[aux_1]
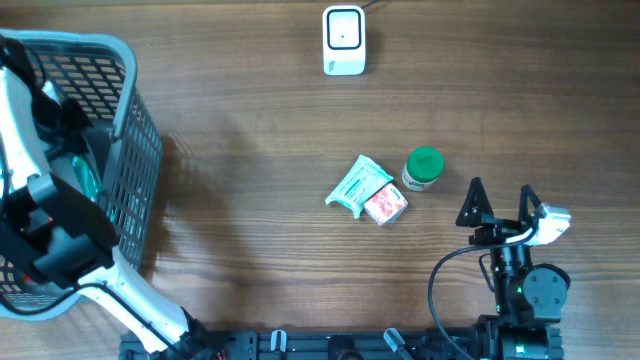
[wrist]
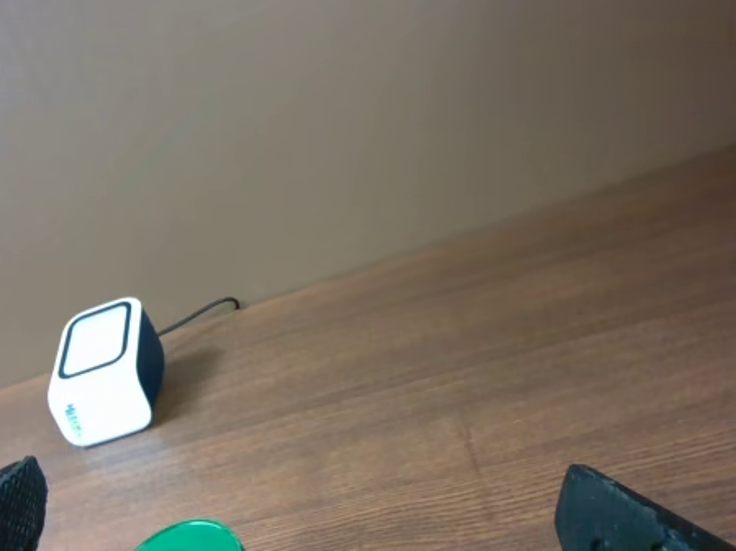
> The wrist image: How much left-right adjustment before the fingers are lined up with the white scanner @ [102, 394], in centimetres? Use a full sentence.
Relative to the jaws, the side-to-side position of the white scanner @ [102, 394] is 17.8 cm left.
